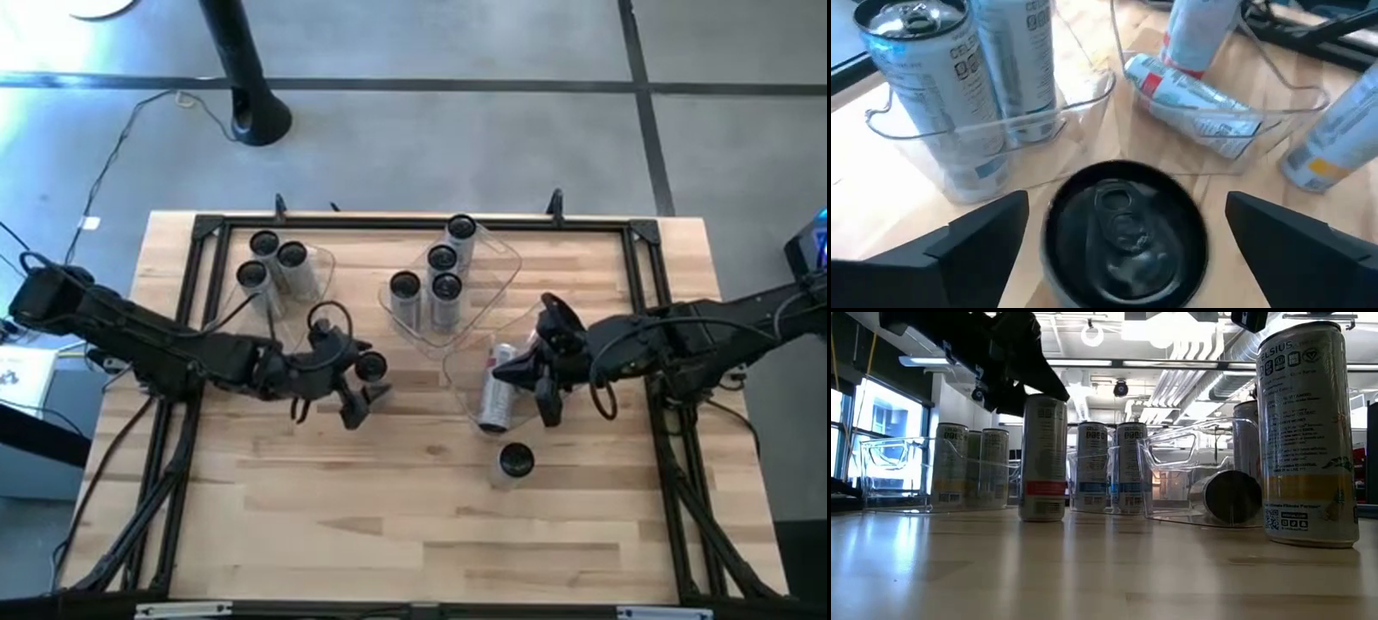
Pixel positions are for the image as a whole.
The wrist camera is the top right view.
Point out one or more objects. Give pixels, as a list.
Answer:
- upright soda can (1123, 230)

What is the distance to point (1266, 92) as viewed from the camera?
411 millimetres

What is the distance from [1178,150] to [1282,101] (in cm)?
20.3

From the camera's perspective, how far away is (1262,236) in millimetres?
86

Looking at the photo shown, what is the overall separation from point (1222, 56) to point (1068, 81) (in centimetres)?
26.5

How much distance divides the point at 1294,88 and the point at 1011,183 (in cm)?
43.2

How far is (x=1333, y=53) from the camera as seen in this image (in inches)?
18.25

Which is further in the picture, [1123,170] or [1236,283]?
[1236,283]

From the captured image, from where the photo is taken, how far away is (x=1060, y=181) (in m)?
0.28

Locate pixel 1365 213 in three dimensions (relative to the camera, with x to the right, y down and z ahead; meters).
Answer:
(0.278, 0.062, 0.294)

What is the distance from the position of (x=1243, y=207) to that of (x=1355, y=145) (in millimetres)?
226

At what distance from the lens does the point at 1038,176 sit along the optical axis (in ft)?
0.92

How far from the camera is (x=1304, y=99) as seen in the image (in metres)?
0.41

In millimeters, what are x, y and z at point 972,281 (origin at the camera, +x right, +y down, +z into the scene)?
(-34, 32, 70)

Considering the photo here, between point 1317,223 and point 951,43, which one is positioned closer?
point 1317,223

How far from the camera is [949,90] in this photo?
0.16 m

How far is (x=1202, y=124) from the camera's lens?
0.28 metres
